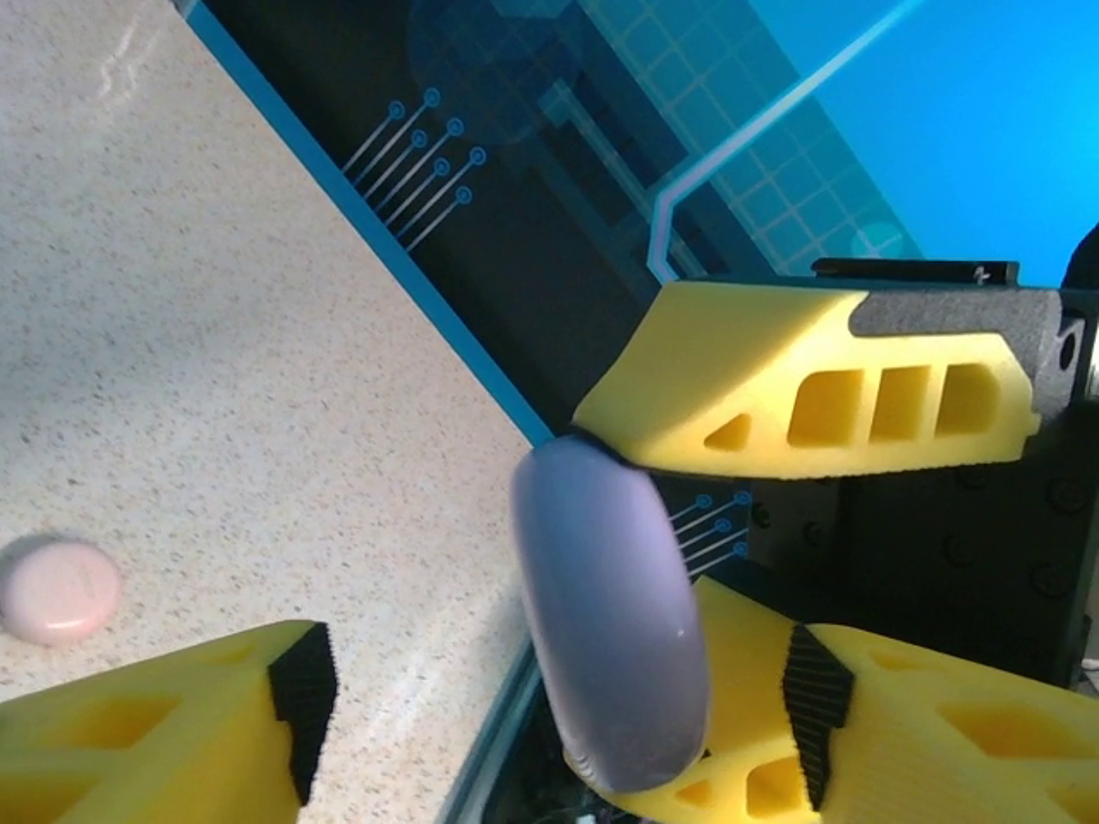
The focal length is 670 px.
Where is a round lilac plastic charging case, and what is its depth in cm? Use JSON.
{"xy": [610, 634], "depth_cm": 7.9}
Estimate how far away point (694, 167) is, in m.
0.625
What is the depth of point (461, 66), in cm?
65.5
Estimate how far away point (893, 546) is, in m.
0.139
